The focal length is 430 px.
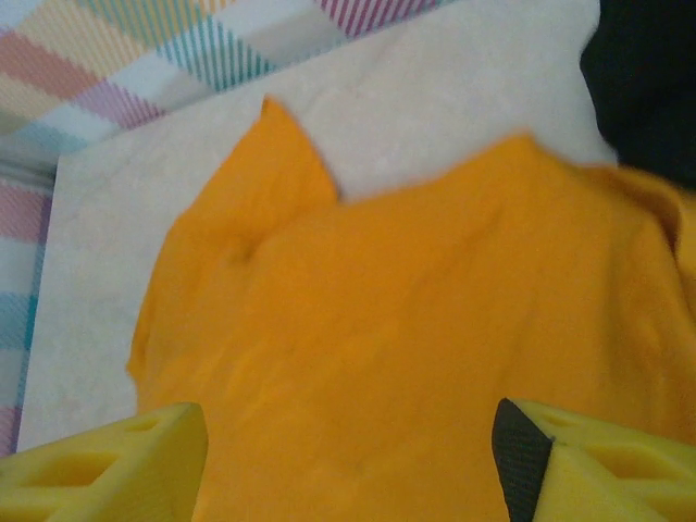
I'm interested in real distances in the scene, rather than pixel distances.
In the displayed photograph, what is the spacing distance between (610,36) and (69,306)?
0.668 m

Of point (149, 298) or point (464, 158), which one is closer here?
point (464, 158)

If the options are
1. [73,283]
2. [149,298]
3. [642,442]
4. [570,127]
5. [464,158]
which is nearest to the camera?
[642,442]

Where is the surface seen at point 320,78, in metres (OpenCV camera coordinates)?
(-0.021, -0.171, 0.396)

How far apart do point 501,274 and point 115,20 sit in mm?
399

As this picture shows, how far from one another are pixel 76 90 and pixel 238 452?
0.445m

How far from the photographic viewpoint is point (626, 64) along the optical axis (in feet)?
0.744

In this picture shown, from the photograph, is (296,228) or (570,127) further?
(296,228)

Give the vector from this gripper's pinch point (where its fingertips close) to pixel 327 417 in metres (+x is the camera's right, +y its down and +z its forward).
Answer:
(-0.013, 0.081, 0.229)

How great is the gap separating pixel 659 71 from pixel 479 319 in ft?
0.539

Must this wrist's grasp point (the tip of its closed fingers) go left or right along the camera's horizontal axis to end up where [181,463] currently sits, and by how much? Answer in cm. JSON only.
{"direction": "left", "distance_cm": 3.2}

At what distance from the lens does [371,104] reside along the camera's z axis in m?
0.360

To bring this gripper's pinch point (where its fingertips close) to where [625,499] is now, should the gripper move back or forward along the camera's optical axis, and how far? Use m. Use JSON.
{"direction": "back", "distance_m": 0.038}

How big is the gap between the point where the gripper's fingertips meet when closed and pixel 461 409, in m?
0.202

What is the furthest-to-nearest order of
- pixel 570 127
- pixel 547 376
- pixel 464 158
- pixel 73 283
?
pixel 73 283 → pixel 464 158 → pixel 570 127 → pixel 547 376

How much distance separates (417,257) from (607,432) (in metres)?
0.231

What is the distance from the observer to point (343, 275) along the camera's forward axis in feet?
1.084

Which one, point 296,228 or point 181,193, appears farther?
point 181,193

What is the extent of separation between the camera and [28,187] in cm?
70.9

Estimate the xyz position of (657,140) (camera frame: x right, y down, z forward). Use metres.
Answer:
(0.163, -0.063, 0.219)

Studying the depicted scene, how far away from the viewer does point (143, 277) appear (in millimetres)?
504

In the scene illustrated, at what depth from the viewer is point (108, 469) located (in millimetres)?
65

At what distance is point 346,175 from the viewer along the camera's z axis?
1.193 ft

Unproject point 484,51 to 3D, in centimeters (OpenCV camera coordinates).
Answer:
(10.4, -15.5, 31.2)

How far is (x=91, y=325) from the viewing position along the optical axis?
55.1 cm

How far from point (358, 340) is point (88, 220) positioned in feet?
1.570

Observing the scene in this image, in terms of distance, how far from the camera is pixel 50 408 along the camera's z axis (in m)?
0.581
